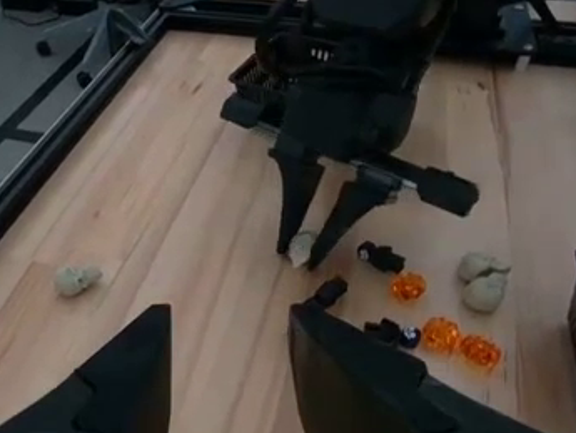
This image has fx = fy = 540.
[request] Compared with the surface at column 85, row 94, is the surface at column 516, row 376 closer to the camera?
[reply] yep
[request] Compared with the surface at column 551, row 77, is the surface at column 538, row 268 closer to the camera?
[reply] yep
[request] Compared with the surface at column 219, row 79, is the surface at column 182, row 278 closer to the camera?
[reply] yep
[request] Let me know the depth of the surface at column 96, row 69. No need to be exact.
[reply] Around 225 cm.
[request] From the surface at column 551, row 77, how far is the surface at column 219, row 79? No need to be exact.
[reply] Estimated: 35 cm.
